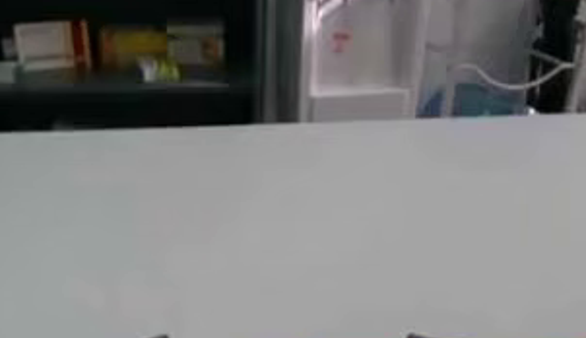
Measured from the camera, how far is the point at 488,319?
1.024 ft

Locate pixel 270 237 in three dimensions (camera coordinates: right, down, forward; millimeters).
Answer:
(-13, 40, 368)

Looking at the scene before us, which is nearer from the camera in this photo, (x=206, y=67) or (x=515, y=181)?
(x=515, y=181)

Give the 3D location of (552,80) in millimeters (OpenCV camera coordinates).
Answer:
(707, -239, 1784)

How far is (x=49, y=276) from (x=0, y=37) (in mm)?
1519

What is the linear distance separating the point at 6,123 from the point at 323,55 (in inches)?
32.57

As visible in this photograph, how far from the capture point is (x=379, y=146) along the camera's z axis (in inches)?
18.82

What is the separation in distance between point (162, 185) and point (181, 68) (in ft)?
4.08

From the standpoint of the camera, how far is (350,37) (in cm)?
148.0

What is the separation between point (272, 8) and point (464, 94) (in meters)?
0.58

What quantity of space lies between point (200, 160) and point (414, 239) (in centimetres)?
16.4

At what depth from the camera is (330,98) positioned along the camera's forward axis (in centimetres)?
150.8

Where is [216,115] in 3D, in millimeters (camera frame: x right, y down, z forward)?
(-200, -136, 1648)

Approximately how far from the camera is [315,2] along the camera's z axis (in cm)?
140.0

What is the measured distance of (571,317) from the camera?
316 mm

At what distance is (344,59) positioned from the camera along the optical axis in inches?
58.96

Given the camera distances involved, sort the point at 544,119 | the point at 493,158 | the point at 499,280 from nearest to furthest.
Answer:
the point at 499,280
the point at 493,158
the point at 544,119

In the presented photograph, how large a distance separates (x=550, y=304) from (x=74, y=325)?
0.24 metres

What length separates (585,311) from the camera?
32.0 centimetres

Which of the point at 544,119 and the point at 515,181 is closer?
the point at 515,181

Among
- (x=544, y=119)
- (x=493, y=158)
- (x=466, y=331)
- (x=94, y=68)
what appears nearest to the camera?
(x=466, y=331)

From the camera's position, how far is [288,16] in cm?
151.9
